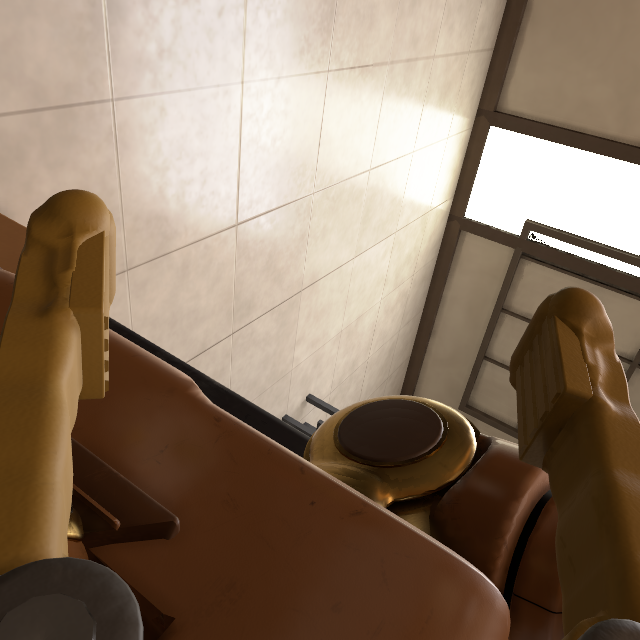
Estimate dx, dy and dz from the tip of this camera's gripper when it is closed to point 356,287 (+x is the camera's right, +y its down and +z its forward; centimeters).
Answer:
(23.5, -20.4, 341.9)

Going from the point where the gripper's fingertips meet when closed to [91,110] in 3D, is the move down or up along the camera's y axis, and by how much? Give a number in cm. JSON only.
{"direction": "up", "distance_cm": 56.5}

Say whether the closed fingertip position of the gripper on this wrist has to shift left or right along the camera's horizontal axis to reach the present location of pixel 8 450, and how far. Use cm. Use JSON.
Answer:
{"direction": "left", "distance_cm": 4.2}

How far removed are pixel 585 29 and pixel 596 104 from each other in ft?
1.574

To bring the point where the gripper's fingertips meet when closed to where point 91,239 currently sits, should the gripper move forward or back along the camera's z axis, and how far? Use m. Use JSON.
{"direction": "back", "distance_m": 0.025}

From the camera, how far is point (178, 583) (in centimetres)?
17.4

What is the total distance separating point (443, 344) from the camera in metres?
5.212

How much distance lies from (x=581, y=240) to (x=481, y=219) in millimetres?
783

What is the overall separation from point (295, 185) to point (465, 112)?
80.47 inches

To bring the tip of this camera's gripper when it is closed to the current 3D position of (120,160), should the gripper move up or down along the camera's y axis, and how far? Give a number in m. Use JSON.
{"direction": "up", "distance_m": 0.471}

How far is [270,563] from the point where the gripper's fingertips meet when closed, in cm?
10.3

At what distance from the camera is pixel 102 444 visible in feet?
0.717

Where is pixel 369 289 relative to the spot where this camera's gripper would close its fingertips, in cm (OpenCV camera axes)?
(33.8, -20.2, 362.5)

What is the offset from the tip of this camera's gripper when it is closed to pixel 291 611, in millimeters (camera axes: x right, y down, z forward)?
(-11, 99, 35)

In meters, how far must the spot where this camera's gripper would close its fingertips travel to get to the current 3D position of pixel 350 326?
3.616

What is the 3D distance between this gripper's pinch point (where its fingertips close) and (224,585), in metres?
0.106

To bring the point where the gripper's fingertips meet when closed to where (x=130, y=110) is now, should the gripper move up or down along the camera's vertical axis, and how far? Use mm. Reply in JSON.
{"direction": "up", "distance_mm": 605}

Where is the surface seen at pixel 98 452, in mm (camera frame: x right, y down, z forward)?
(-87, 52, 215)

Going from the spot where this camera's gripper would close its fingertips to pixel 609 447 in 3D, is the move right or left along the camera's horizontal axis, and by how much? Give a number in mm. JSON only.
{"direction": "right", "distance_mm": 48}

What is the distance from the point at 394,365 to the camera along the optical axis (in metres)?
5.061
